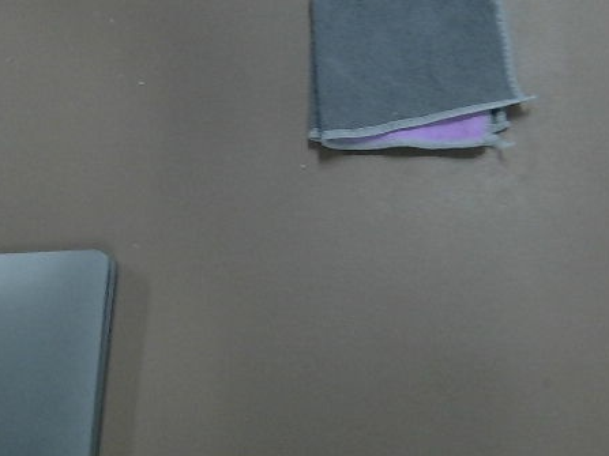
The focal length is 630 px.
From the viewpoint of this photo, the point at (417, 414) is 34 cm away.
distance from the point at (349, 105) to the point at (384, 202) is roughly 6 cm
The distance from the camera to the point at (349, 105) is 39 cm.
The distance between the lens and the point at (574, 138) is 38 cm.
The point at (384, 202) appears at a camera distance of 38 cm.
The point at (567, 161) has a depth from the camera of 38 cm.
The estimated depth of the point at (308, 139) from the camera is 40 cm.
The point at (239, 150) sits 41 cm from the camera.
